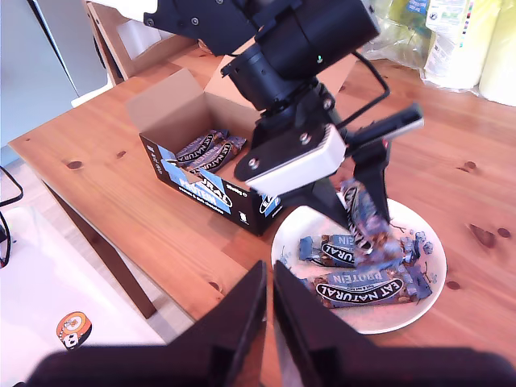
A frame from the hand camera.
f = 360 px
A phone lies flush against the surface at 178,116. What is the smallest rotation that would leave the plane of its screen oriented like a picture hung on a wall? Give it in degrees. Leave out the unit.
1
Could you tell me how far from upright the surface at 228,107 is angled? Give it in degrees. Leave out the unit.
2
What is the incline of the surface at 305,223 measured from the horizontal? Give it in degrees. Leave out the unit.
43
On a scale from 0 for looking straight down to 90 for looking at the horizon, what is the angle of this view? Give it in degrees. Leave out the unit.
46
